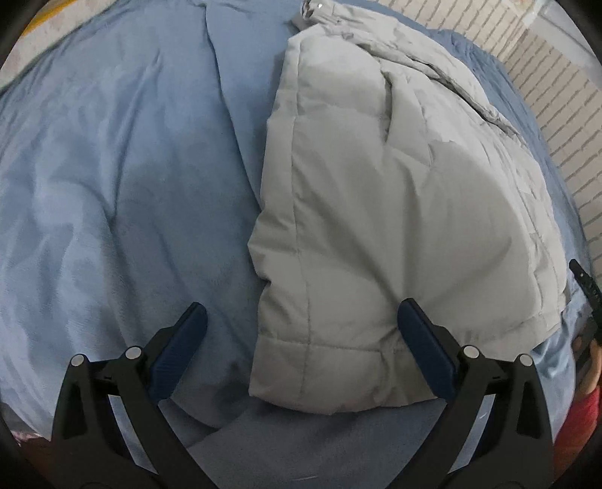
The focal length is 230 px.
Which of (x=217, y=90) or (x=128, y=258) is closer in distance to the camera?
(x=128, y=258)

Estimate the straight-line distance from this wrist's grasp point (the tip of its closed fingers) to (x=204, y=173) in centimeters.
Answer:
11.2

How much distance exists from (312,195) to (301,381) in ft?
0.31

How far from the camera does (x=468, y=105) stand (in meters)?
0.29

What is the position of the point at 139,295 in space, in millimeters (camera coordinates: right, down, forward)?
(-93, 27, 108)

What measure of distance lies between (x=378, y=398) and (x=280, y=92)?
0.724 feet

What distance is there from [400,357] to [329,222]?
3.17 inches

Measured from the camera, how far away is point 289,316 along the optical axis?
10.0 centimetres

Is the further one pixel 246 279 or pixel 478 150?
pixel 478 150

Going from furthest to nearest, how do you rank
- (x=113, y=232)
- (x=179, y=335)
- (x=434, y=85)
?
(x=434, y=85) → (x=113, y=232) → (x=179, y=335)

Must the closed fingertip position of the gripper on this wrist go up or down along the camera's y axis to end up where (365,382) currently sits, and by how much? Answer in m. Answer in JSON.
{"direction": "down", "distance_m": 0.032}

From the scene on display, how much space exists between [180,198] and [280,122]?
0.277 feet

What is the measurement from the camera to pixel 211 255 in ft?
0.42

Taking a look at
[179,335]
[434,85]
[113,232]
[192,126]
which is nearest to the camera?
[179,335]

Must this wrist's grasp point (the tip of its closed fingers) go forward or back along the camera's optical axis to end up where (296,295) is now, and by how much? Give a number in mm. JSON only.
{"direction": "back", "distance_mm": 26}

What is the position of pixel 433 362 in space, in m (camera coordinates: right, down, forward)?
(0.051, 0.045, 0.074)

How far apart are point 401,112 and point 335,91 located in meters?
0.06

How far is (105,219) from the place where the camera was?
110mm

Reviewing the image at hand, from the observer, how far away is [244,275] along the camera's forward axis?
0.419 ft

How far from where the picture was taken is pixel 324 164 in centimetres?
12.9

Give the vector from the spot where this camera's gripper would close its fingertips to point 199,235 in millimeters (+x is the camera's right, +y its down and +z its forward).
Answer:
(-62, -42, 1)

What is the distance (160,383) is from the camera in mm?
62

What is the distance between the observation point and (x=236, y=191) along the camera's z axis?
0.15 m

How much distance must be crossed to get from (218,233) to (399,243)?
0.346 feet

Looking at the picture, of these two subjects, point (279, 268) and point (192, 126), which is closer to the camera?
point (279, 268)

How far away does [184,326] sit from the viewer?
0.09m

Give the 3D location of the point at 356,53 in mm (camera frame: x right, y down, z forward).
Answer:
(58, -213, 186)
